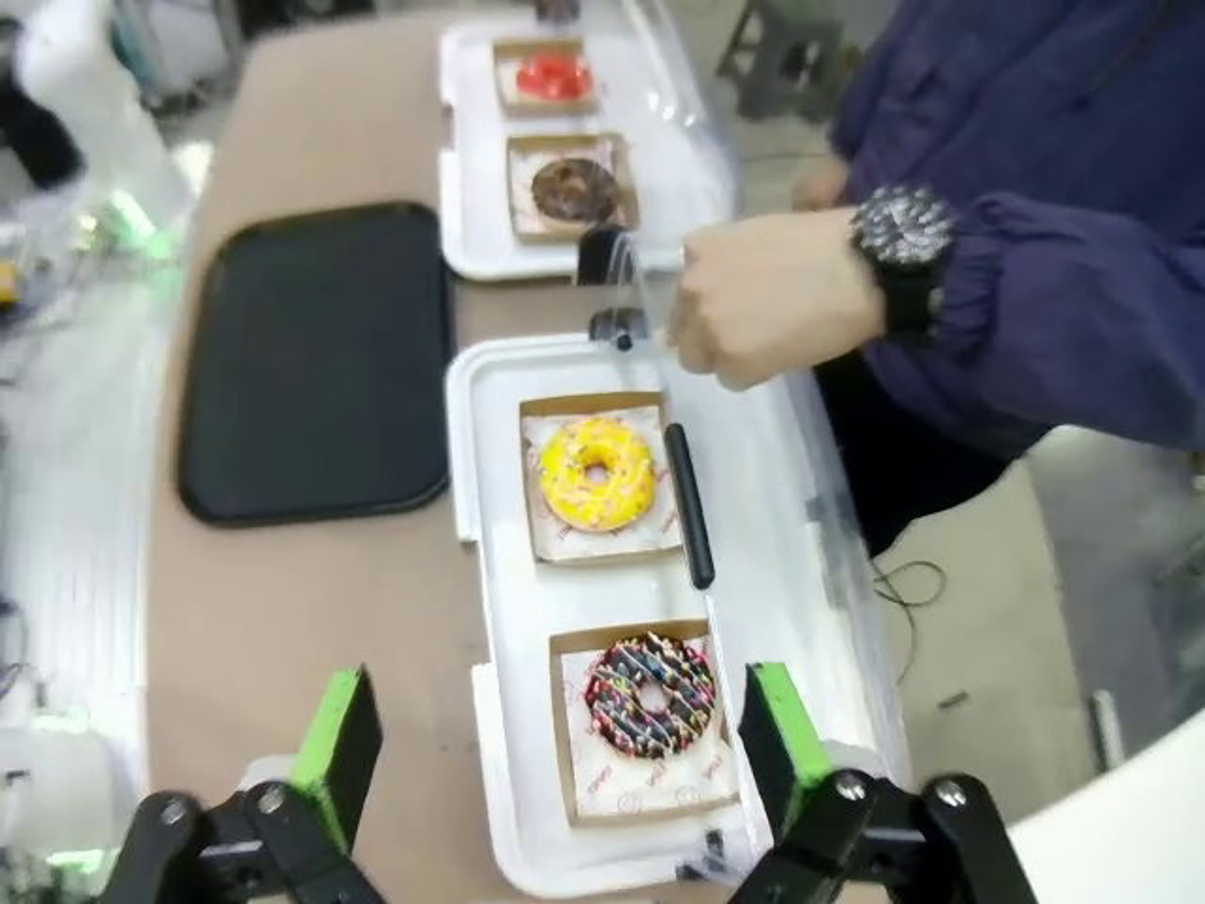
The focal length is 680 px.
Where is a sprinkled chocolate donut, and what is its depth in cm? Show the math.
Location: (642, 660)
Edges: (591, 716), (711, 676)
Size in the image = sqrt((711 - 591)^2 + (716 - 676)^2) = 126 px
Real size ≈ 9.1 cm
Depth = focal length * real size / size in the image = 680 * 9.1 / 126 = 49.1 cm
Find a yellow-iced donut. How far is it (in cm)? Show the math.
Location: (599, 503)
Edges: (597, 417), (597, 532)
Size in the image = 532 - 417 = 115 px
Real size ≈ 9.4 cm
Depth = focal length * real size / size in the image = 680 * 9.4 / 115 = 55.6 cm
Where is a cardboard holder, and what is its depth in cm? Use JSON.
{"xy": [684, 629], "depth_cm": 49.9}
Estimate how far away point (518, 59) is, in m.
0.79
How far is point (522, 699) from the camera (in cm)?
48.9
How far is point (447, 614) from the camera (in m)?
0.52
